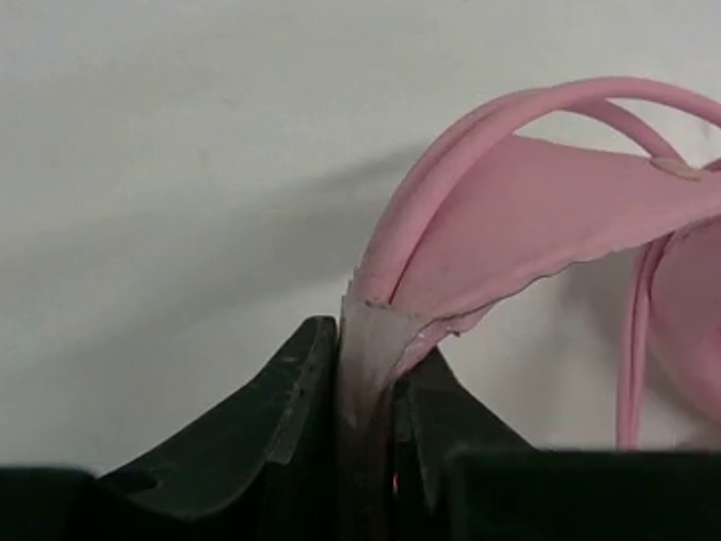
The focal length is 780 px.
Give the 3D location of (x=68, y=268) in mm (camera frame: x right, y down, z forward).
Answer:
(-106, -1, 289)

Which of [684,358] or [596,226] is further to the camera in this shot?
[684,358]

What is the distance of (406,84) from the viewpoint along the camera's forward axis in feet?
0.912

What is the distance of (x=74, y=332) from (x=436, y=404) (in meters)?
0.225

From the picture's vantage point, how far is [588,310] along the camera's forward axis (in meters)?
0.278

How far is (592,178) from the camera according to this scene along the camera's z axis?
5.41 inches

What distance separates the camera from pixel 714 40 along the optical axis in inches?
10.62

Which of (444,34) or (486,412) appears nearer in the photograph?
(486,412)

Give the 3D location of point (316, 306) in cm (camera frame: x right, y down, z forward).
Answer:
(-1.6, 1.3, 28.4)

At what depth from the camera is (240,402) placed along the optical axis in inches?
3.98

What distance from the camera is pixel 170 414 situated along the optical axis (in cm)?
29.0

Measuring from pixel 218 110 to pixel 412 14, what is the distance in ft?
0.255

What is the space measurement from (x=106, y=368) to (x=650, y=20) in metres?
0.233

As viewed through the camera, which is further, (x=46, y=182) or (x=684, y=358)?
(x=46, y=182)

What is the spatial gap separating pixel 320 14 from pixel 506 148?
0.154 metres

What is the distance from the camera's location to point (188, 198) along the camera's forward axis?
0.285 meters

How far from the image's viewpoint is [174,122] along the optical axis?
28.4cm

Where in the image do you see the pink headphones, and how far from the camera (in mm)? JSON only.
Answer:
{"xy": [550, 212], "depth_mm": 132}
